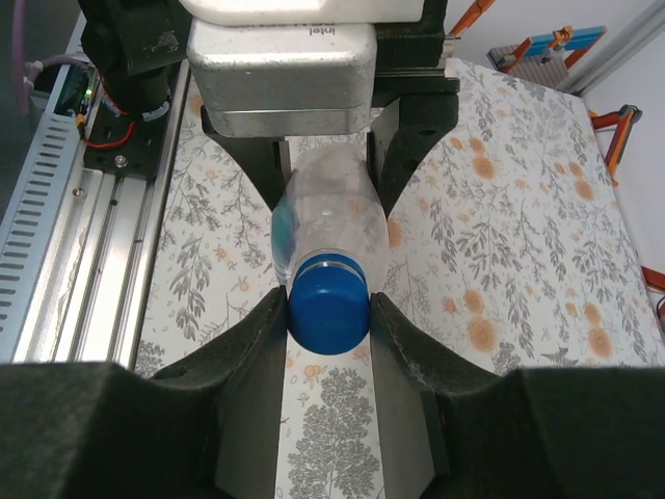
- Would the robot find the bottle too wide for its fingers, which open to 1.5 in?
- Yep
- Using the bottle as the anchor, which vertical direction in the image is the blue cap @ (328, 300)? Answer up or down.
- Down
